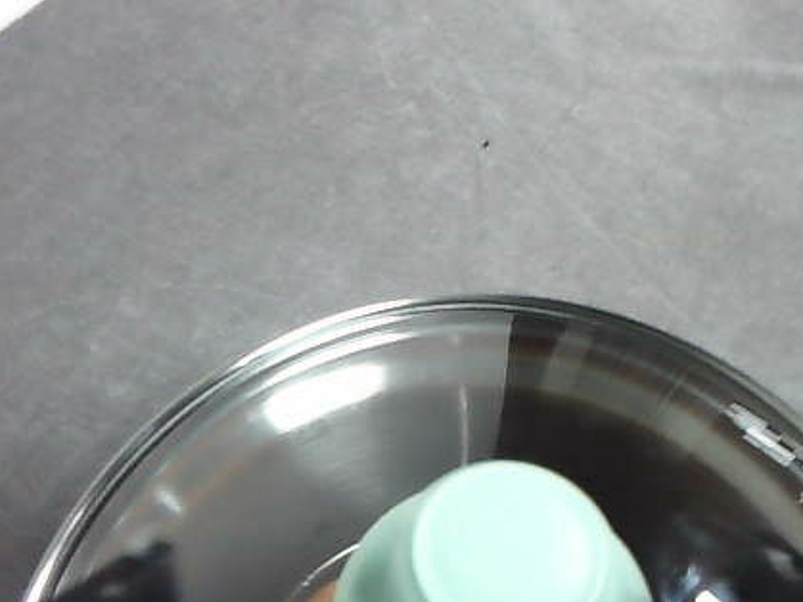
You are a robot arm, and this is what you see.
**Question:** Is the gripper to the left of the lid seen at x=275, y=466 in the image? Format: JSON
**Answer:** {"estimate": false}

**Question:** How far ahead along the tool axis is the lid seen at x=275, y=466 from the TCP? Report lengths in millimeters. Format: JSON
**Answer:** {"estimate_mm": 54}

